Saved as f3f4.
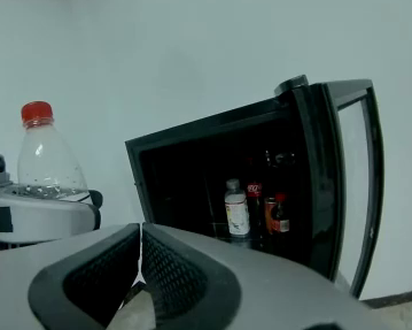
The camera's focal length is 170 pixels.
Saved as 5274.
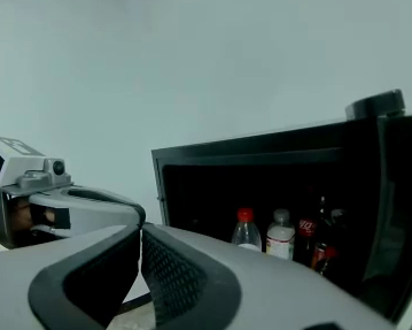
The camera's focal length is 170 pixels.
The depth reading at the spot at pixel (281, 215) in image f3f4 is 45 cm.
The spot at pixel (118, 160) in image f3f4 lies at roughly 87 cm from the camera.
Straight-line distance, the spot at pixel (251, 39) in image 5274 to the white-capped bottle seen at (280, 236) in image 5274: 60 cm.
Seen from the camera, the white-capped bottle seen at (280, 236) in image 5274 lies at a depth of 43 cm.
